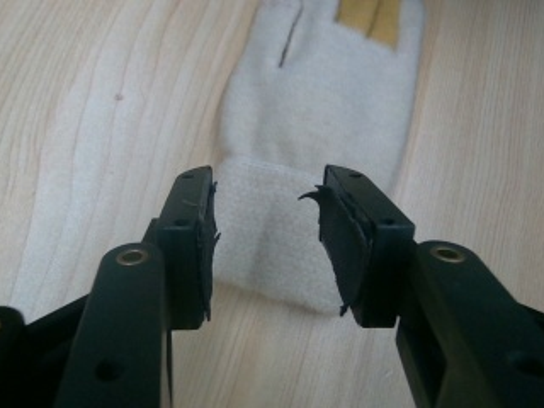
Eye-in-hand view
<question>quick check: point column 347, row 259 or the ribbed cuff at column 266, row 243 closer to cam?</question>
<answer>point column 347, row 259</answer>
<question>Depth reading at point column 538, row 184, in inches?</question>
<answer>7.9 inches</answer>
<question>how far is the ribbed cuff at column 266, row 243 from point column 174, row 228 in real life
Report lengths in inches.</question>
<answer>3.0 inches</answer>
<question>checking depth order, point column 174, row 228 or point column 315, row 62 nearer the camera?</question>
<answer>point column 174, row 228</answer>
<question>In this photo, does point column 77, row 39 lie less than 3.5 inches from the point the shot was taken from?</question>
<answer>no</answer>
<question>Distance between point column 75, row 65 and point column 315, row 62 please
Report lengths in inches.</question>
<answer>4.9 inches</answer>
